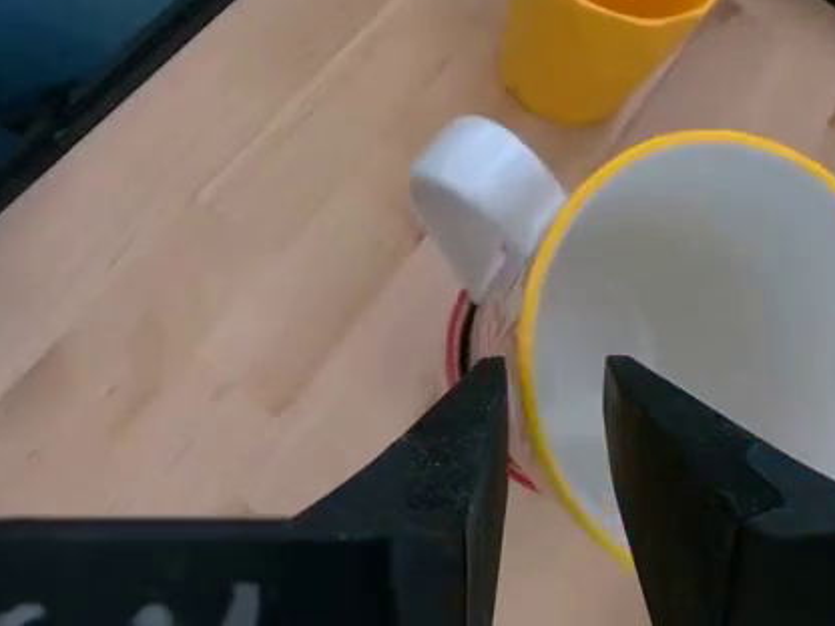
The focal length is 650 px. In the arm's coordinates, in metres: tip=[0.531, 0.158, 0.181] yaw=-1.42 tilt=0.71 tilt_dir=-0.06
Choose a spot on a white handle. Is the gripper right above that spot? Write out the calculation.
White handle: pixel (490, 195)
Going straight down, the gripper lands at: (446, 449)
Error right in the picture ≈ -0.010 m, after correcting for the viewing angle (in raw pixels, the point is right of the landing spot)
Error up in the picture ≈ 0.038 m
Picture right, in the arm's axes = (cos(yaw), sin(yaw)) = (cos(-1.42), sin(-1.42)) = (0.150, -0.989)
Picture up, in the arm's axes = (-sin(yaw), cos(yaw)) = (0.989, 0.150)
Move = error right × picture right + error up × picture up = -0.010 × (0.150, -0.989) + 0.038 × (0.989, 0.150) = (0.036, 0.016) m
Target = tip + move = (0.531, 0.158) + (0.036, 0.016) = (0.567, 0.174) m
Distance to move = √(0.036² + 0.016²) = 0.039 m
Lined up (within 0.02 m)? 0.039 ≥ 0.02, so no
